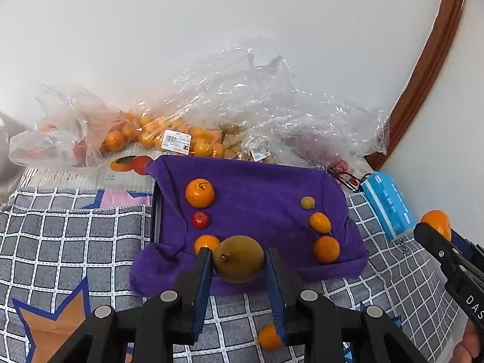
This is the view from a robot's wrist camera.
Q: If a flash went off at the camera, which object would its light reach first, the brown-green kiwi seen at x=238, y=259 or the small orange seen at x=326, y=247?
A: The brown-green kiwi
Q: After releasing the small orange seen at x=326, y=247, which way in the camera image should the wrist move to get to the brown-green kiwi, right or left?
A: Left
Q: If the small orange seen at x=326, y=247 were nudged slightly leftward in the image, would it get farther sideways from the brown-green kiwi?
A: No
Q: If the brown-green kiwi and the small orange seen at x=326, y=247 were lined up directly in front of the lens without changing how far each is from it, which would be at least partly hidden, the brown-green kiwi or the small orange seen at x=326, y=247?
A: The small orange
